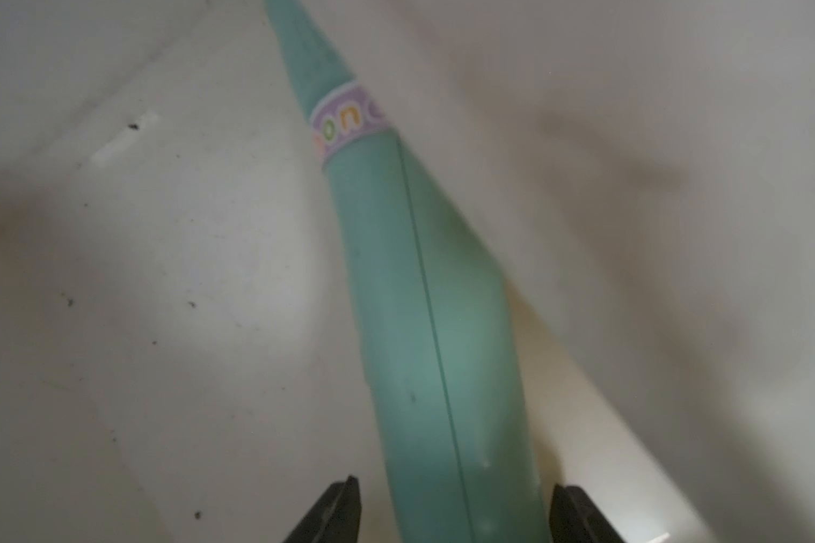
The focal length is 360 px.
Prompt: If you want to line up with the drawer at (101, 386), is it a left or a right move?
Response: left

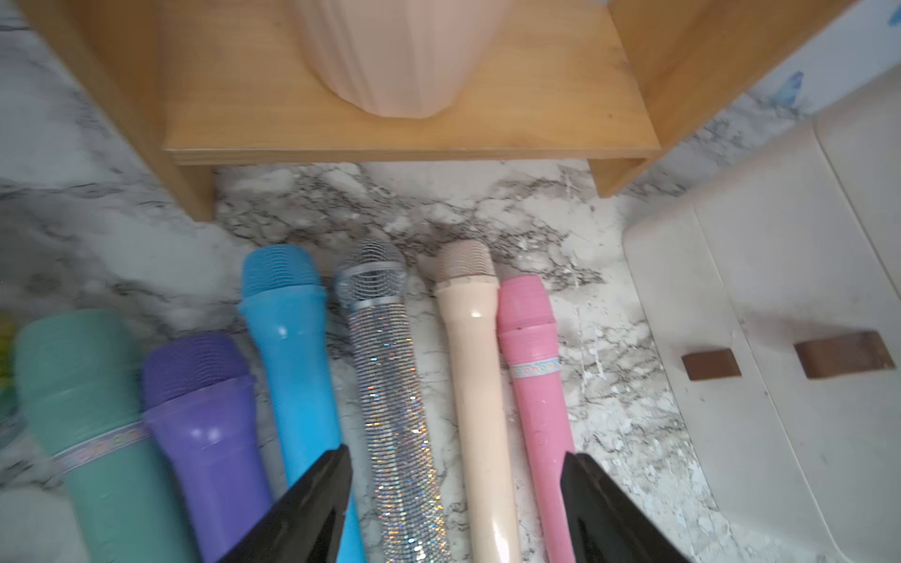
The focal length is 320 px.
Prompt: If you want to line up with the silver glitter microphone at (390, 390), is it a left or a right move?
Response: left

